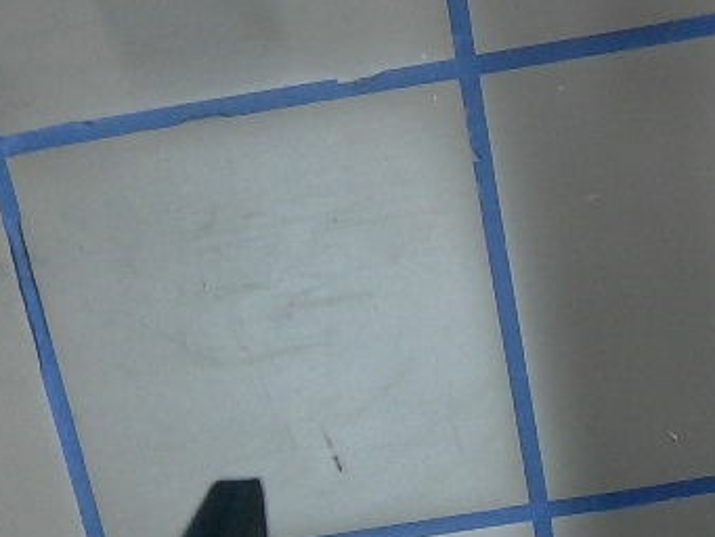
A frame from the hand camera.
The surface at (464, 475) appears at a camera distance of 51.8 cm.
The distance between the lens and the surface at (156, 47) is 48.9 cm.
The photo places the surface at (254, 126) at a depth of 49.1 cm.
